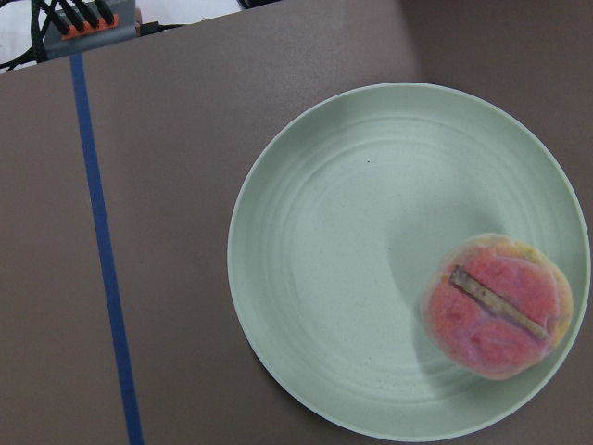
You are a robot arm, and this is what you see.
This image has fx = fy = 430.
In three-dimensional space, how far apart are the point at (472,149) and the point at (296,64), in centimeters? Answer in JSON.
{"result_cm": 14}
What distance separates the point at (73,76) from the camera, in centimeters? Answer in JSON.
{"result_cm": 33}
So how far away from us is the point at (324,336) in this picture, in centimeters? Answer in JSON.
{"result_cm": 29}
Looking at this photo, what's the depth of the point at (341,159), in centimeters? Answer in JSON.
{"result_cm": 30}
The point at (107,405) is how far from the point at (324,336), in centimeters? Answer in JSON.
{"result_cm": 16}
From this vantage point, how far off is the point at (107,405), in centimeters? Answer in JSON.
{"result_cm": 30}
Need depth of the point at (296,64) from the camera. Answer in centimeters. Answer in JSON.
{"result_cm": 32}
